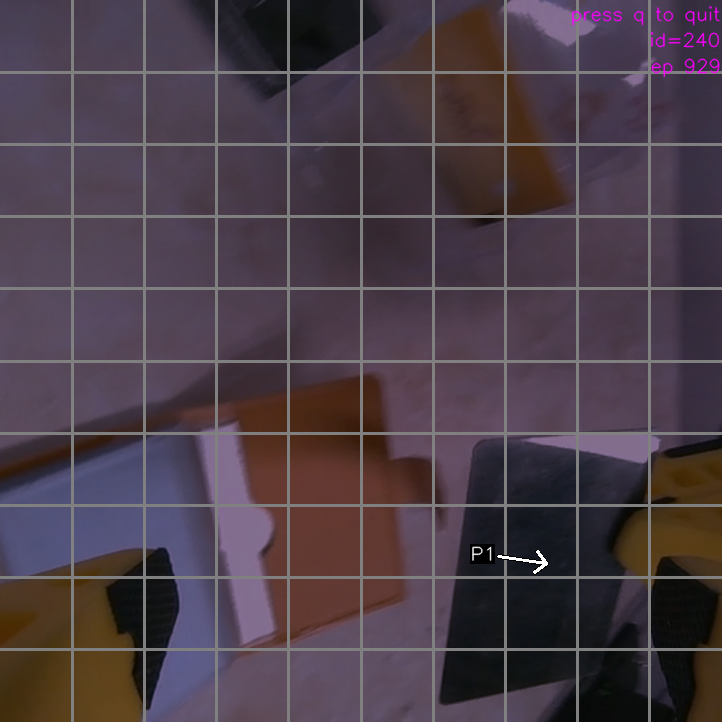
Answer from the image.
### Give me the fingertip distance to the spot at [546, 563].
About 7.6 cm

